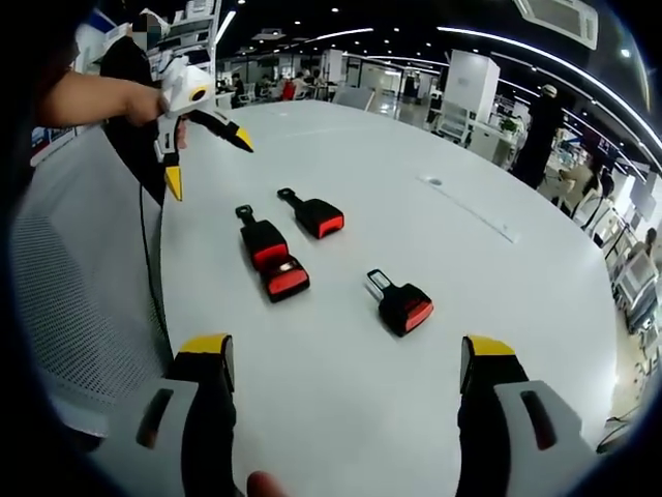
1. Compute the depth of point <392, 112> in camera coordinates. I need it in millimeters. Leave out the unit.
4338
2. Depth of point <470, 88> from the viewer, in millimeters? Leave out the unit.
3140
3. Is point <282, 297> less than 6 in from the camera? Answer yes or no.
no
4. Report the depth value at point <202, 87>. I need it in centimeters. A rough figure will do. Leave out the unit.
19
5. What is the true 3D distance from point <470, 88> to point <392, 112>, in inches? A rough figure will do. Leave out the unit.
78
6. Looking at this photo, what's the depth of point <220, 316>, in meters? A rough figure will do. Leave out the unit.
0.22
